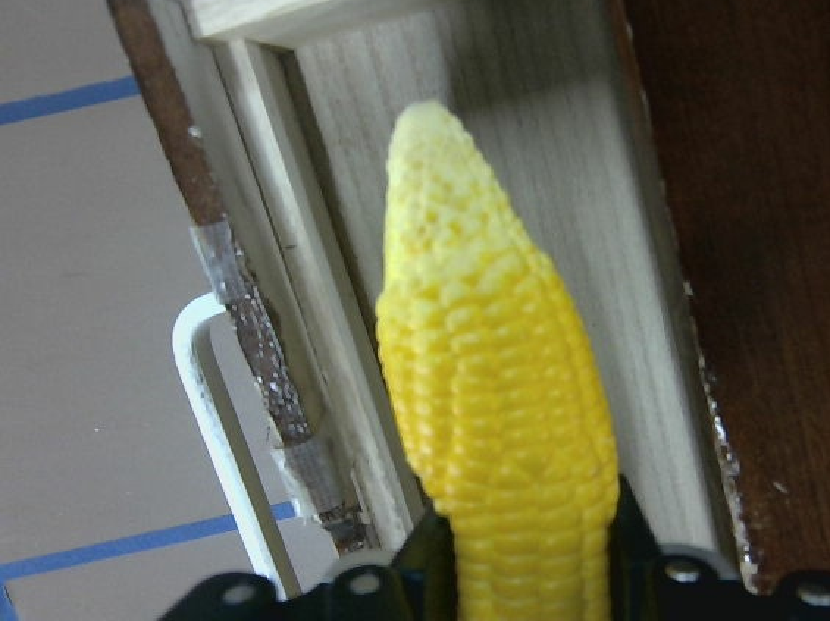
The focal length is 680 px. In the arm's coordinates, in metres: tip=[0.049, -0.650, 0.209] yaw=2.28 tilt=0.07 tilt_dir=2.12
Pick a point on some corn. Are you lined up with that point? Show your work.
Corn: at (485, 350)
Spot straight below the gripper: (527, 515)
Gap right in the image ≈ -0.011 m
Gap up in the image ≈ 0.046 m
Image right, in the arm's axes = (cos(yaw), sin(yaw)) = (cos(2.28), sin(2.28)) = (-0.651, 0.759)
Image up, in the arm's axes = (-sin(yaw), cos(yaw)) = (-0.759, -0.651)
Move = gap right * image right + gap up * image up = -0.011 * (-0.651, 0.759) + 0.046 * (-0.759, -0.651) = (-0.028, -0.038) m
Target = tip + move = (0.049, -0.650) + (-0.028, -0.038) = (0.021, -0.688) m
Length of the move = sqrt((-0.028)^2 + (-0.038)^2) = 0.047 m
Lined up (within 0.02 m)? 0.047 >= 0.02, so no
